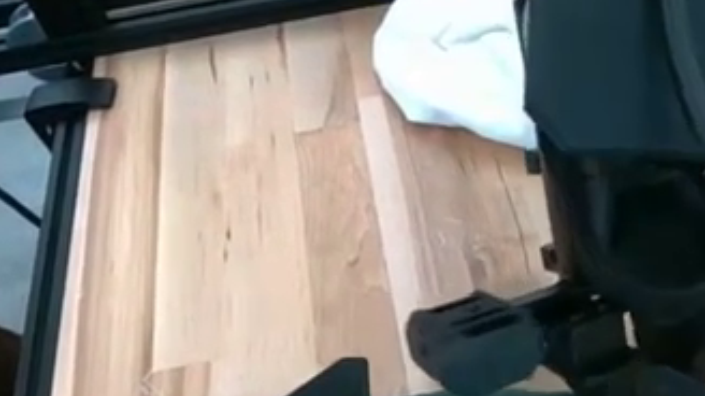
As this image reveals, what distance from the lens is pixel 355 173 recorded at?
441 millimetres

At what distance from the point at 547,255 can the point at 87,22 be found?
393mm

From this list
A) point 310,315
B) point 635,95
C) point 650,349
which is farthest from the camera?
point 310,315

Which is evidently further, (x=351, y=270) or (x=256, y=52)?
(x=256, y=52)

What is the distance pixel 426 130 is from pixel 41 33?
28.9 centimetres

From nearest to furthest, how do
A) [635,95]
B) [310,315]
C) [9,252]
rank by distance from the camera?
1. [635,95]
2. [310,315]
3. [9,252]

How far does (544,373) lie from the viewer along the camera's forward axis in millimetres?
324

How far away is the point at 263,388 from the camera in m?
0.357

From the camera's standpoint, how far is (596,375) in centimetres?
24.5

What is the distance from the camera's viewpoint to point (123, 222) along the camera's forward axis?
1.463 ft

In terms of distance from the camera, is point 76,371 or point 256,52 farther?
point 256,52

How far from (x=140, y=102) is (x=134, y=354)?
7.88 inches

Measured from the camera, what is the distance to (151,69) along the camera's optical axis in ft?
1.758

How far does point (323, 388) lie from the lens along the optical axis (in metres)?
0.093

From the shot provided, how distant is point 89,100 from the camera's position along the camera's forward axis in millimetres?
515

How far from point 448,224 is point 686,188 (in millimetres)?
197

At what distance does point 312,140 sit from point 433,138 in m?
0.078

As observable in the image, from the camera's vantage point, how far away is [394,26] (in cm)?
49.2

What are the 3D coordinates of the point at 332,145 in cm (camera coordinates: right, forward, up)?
(-1.1, 45.9, 3.3)

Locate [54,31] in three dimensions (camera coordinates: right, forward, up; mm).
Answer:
(-207, 536, 115)

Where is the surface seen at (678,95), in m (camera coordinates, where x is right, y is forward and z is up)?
(0.079, 0.163, 0.025)

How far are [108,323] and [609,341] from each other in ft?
0.910

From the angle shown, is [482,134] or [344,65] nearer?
[482,134]
